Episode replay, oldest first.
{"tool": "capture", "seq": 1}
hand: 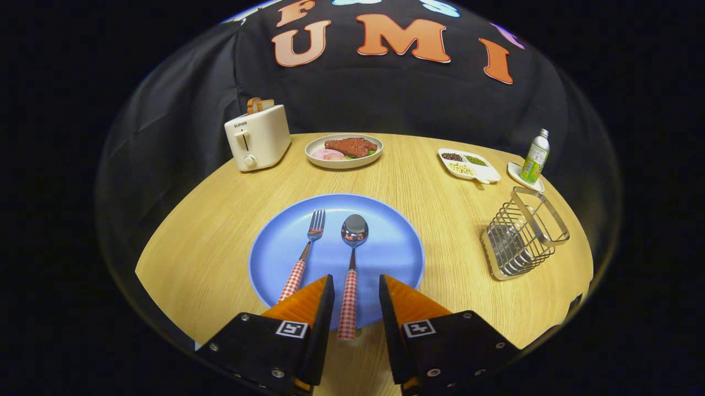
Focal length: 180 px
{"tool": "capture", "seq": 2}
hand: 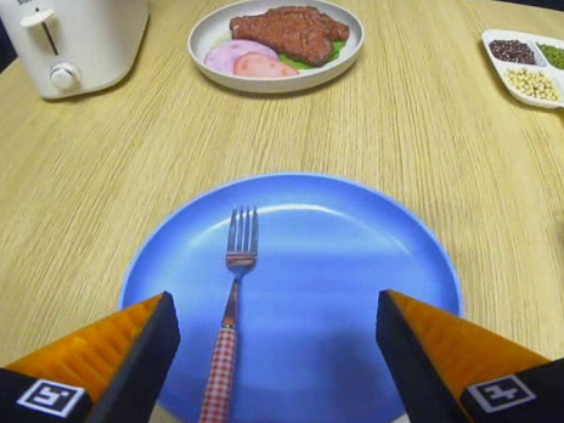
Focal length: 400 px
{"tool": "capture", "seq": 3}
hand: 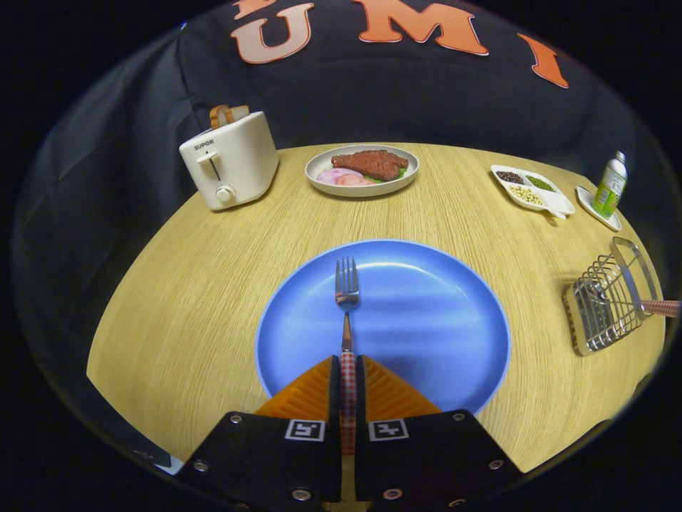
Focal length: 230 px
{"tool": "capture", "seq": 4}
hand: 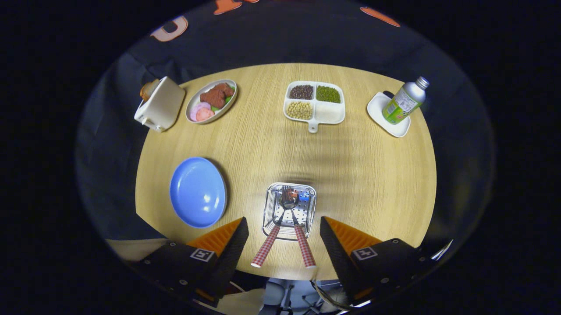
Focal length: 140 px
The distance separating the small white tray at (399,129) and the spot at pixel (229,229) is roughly 43.3 cm.
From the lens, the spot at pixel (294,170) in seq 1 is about 40.2 cm away.
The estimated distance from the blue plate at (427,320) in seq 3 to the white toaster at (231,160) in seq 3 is 35.7 cm.
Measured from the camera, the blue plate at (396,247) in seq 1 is 21.5 cm away.
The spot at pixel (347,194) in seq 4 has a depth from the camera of 27.7 cm.
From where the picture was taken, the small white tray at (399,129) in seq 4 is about 28.3 cm away.
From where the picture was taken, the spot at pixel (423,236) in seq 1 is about 23.8 cm away.
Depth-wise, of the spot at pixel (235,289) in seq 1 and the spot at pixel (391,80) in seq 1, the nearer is the spot at pixel (235,289) in seq 1.
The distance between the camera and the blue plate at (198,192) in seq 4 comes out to 31.9 cm.
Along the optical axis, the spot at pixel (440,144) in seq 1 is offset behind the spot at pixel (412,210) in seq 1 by 24.5 cm.
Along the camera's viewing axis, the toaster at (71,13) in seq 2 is 29.6 cm out.
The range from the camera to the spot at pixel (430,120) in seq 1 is 57.7 cm.
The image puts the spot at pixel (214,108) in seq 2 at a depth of 37.0 cm.
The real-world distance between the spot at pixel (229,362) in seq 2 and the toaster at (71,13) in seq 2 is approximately 36.2 cm.
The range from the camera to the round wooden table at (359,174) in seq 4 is 28.3 cm.
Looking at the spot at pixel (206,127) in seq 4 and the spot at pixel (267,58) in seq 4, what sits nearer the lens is the spot at pixel (206,127) in seq 4.
